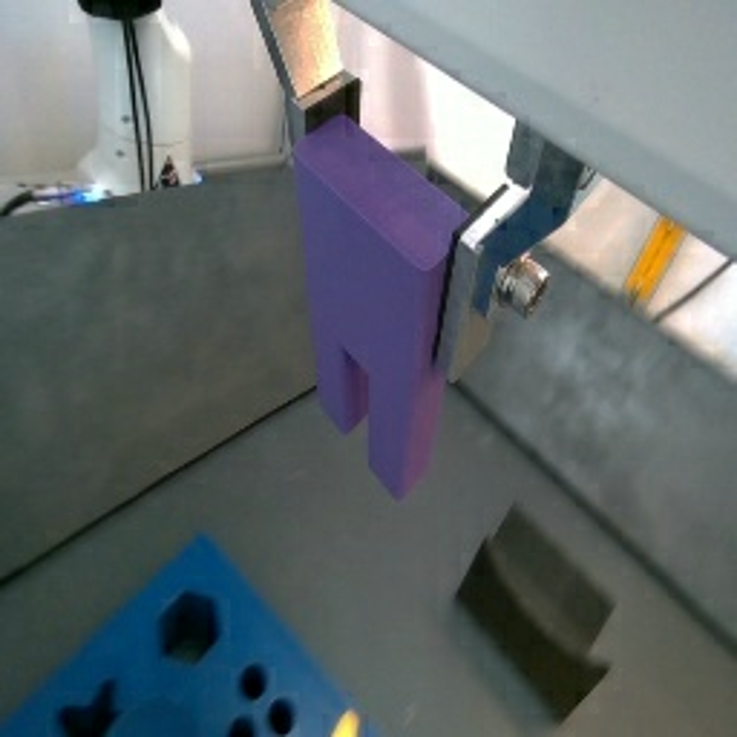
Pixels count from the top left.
Input: What's the depth of pixel column 300, row 73 in this frame, in meters?
Output: Roughly 0.128m from the viewpoint.
Input: Estimate, in the real 3D scene, the distance from pixel column 99, row 683 to pixel column 79, row 76. [meters]
Output: About 0.751m apart.
Input: Would you say pixel column 99, row 683 lies more than 0.7m from where the camera is? Write 1 for yes and 0 for no.
Output: 0
Input: So is pixel column 30, row 125 further from the camera than 1m, would you say? Write 1 for yes and 0 for no.
Output: 0
